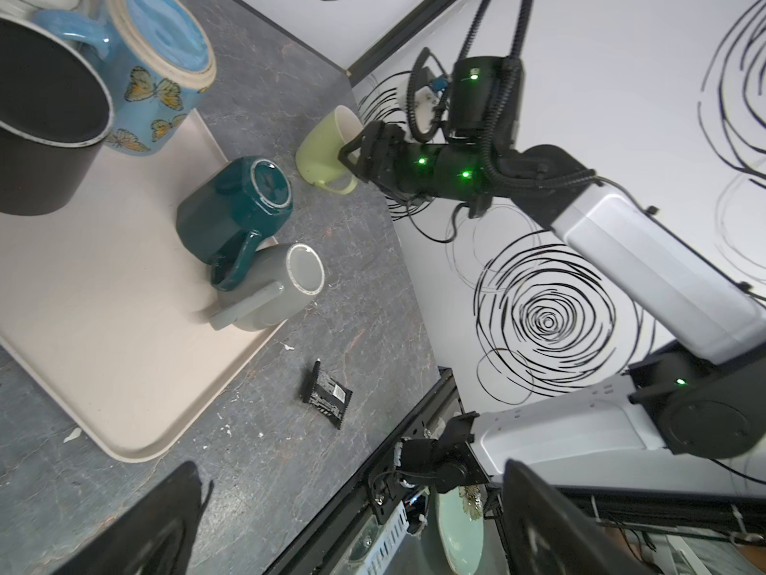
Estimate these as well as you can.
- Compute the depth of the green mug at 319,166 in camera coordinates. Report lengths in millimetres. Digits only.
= 505
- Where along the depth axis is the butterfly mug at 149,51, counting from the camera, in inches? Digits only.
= 9.5
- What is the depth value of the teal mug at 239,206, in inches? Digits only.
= 11.7
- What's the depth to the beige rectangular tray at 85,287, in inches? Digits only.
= 10.6
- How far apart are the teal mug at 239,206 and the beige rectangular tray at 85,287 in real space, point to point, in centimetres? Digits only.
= 14.0
